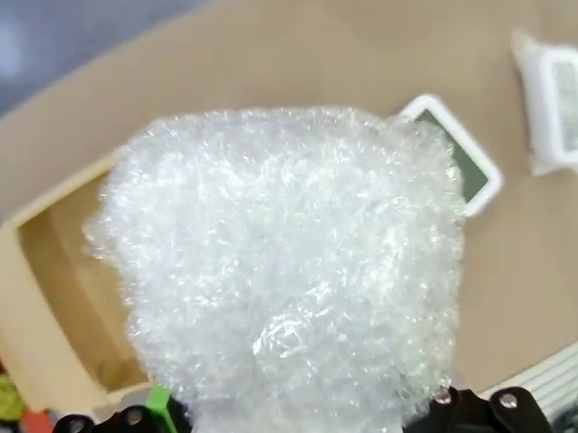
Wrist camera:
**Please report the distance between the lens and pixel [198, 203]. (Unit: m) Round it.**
0.09 m.

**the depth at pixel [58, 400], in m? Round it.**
0.43 m.

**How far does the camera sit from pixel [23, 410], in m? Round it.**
1.29 m.

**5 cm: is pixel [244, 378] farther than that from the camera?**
Yes.

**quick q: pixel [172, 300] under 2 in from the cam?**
No.

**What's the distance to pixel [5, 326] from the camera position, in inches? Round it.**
18 in.

